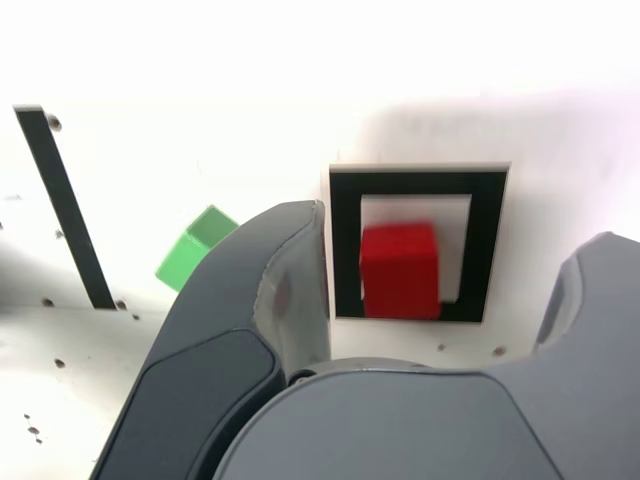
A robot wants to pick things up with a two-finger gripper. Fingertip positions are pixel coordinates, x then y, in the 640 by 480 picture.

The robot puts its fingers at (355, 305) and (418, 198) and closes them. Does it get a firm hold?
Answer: Yes

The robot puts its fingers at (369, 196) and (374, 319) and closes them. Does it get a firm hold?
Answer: Yes

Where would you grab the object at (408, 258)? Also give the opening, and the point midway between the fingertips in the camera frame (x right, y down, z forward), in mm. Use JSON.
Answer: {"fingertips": [[347, 265], [452, 259]], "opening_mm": 62, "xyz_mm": [49, 13, 233]}

